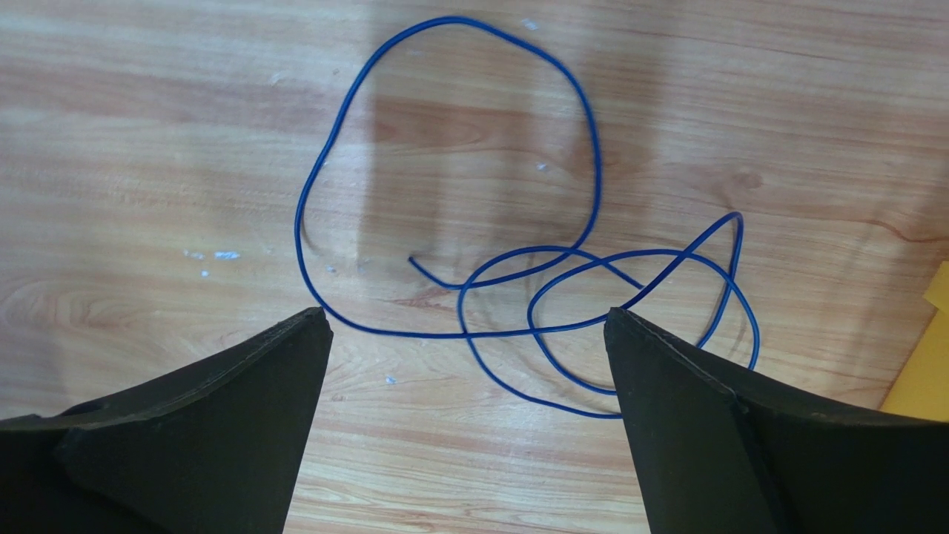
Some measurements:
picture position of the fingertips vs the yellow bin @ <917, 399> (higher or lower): higher
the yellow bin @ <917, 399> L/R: right
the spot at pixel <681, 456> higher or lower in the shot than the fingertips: lower
